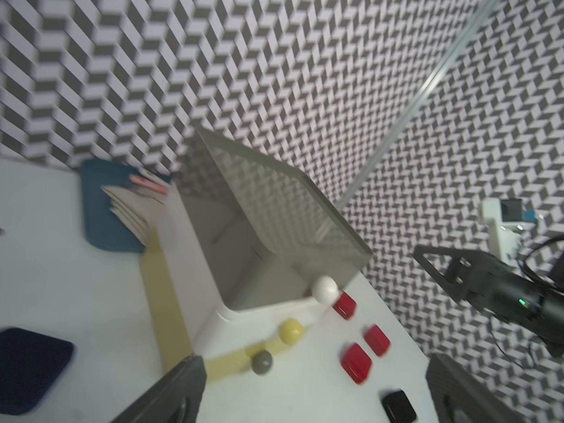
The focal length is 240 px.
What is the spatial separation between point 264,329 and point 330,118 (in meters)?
0.574

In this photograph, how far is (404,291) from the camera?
0.759m

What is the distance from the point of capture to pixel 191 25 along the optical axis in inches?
16.36

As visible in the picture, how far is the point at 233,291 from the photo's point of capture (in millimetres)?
218

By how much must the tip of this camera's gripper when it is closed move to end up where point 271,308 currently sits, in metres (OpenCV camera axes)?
(-0.019, 0.043, 0.161)

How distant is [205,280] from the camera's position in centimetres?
25.4

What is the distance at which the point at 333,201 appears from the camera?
0.951 meters

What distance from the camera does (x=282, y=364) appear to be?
37.1 cm

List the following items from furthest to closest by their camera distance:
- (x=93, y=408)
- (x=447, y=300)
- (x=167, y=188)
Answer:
1. (x=447, y=300)
2. (x=167, y=188)
3. (x=93, y=408)

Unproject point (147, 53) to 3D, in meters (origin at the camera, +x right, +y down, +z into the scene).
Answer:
(-0.209, -0.231, 0.411)

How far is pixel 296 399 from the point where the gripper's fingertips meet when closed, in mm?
323

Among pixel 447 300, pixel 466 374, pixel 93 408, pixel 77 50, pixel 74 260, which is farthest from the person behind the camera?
pixel 447 300

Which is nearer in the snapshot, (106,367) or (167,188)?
(106,367)

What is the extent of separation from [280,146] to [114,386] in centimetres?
54.9

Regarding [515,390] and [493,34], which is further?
[493,34]

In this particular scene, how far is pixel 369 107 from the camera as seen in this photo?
2.382ft

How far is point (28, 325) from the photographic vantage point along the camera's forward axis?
0.824 ft

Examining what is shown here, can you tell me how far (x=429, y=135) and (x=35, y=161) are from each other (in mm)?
962

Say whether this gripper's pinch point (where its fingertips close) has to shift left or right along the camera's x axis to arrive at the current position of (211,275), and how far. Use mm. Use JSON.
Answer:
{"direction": "left", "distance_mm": 80}

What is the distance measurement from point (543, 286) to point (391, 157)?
65.0 cm

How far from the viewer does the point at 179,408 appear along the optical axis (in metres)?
0.076

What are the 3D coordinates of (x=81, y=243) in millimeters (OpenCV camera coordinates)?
(-270, 42, 347)

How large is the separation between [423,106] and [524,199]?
15.78 inches

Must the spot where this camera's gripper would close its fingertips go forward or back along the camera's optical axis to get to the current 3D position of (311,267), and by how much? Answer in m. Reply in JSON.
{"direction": "forward", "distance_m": 0.153}

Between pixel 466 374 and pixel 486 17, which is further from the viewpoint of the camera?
pixel 486 17

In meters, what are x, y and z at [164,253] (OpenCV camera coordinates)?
(-0.156, 0.055, 0.332)

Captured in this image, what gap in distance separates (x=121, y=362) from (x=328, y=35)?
640 millimetres
